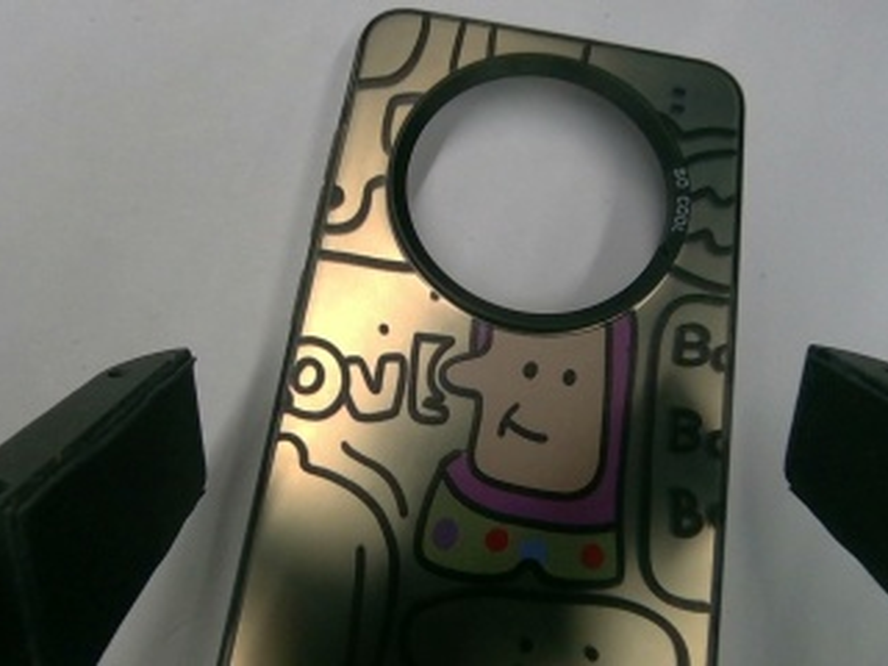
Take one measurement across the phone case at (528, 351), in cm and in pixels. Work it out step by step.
Real size ≈ 7.8 cm
Edges: (293, 336), (731, 364)
Size in the image = √((731 − 293)² + (364 − 336)²) = 439 px
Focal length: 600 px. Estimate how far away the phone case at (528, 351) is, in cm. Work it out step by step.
Depth = focal length × real size / size in the image = 600 × 7.8 / 439 = 10.7 cm
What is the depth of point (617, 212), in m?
0.12
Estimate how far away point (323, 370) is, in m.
0.10
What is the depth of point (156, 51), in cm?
12.7
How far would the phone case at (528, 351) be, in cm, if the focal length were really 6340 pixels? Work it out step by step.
Depth = focal length × real size / size in the image = 6340 × 7.8 / 439 = 112.6 cm
